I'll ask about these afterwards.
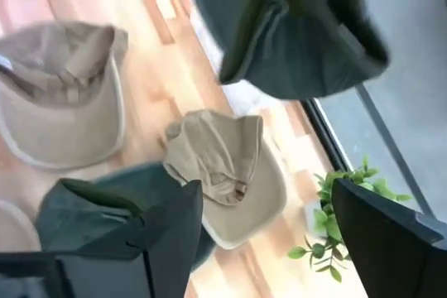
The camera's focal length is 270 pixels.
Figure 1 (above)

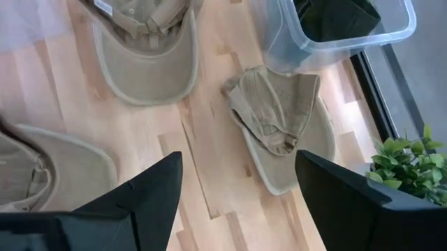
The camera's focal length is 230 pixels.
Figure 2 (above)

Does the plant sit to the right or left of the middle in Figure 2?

right

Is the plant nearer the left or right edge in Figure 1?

right

